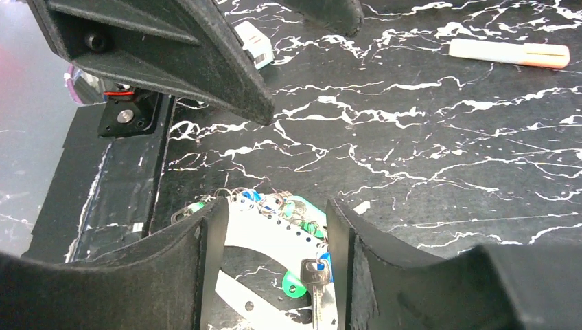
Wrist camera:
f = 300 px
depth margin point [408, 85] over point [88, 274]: 29.4 cm
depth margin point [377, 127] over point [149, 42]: 20.7 cm
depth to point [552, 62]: 31.9 cm
